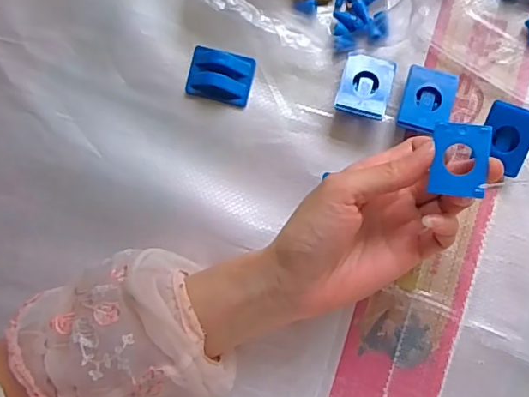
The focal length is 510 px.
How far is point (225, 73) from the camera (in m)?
0.351
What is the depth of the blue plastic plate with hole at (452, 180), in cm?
28.4
